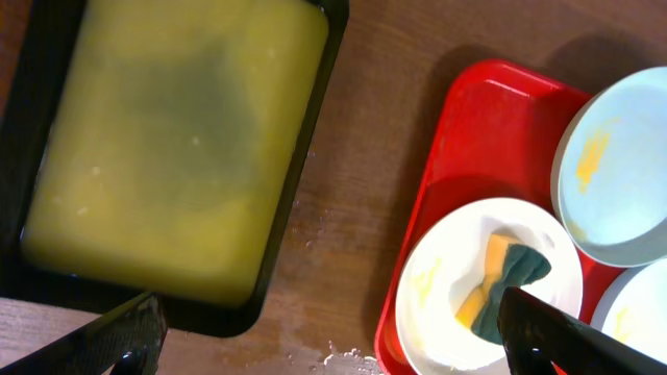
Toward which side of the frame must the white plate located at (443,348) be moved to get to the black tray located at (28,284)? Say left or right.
Left

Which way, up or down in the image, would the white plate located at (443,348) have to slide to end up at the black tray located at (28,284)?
Up

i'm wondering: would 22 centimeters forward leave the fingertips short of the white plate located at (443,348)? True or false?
False

